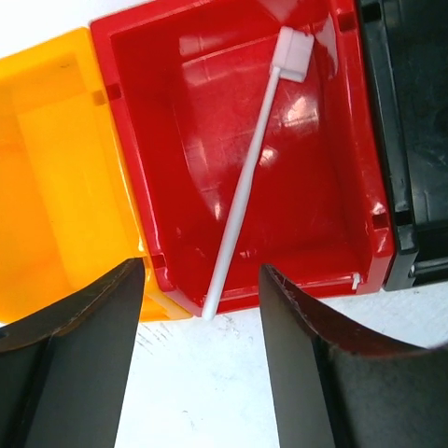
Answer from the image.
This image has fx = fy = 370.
To line the gripper up with the white toothbrush, it needs to move 5.0 centimetres right.
In the gripper's forward direction, the gap from the tips to the white toothbrush measures 13.4 centimetres.
